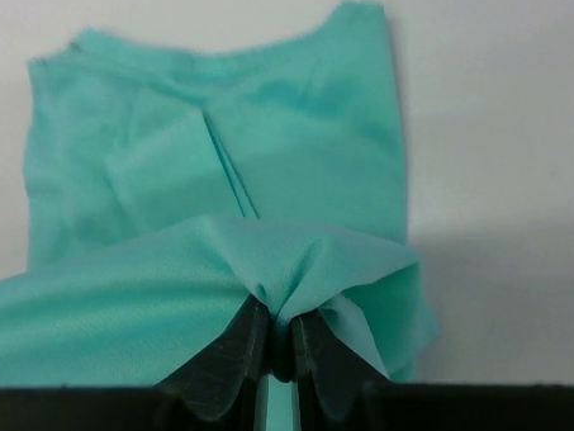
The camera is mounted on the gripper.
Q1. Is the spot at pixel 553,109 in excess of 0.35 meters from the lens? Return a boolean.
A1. False

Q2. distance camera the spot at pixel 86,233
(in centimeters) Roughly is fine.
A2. 29 centimeters

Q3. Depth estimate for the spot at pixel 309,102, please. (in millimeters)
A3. 263 millimeters

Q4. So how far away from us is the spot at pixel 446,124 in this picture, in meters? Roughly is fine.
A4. 0.25 meters

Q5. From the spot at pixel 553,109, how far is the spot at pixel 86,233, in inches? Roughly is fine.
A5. 10 inches

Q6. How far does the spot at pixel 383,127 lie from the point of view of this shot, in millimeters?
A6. 254 millimeters

